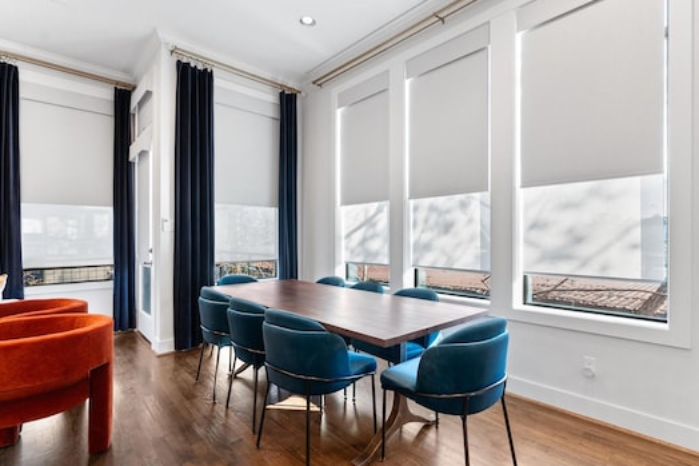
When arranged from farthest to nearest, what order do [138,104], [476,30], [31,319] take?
[138,104] > [476,30] > [31,319]

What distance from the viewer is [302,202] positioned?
531cm

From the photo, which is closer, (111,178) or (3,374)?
(3,374)

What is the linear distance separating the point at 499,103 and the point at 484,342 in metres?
2.20

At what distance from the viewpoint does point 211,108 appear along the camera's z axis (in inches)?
169

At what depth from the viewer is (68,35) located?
13.0ft

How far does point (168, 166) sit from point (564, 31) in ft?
13.1

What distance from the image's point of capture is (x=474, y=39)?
3.20m

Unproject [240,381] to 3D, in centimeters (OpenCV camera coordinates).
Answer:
(-97, 132, 317)

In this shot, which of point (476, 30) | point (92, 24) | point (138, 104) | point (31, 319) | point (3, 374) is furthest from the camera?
point (138, 104)

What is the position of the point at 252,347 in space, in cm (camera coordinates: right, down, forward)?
(-64, 76, 236)

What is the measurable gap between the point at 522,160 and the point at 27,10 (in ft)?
15.8

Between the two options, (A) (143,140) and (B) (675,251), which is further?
(A) (143,140)

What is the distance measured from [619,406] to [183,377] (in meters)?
3.46

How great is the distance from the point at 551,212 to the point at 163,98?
160 inches

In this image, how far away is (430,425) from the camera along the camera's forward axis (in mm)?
2389

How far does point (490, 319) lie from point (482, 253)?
154 centimetres

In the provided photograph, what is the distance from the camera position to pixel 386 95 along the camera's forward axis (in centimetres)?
409

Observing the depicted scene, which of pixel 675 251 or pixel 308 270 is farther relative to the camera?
pixel 308 270

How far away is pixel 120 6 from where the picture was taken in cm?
349

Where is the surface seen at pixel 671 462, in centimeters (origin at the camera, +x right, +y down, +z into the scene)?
(183, 130, 197)

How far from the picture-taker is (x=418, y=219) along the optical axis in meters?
3.81

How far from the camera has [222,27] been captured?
12.7ft
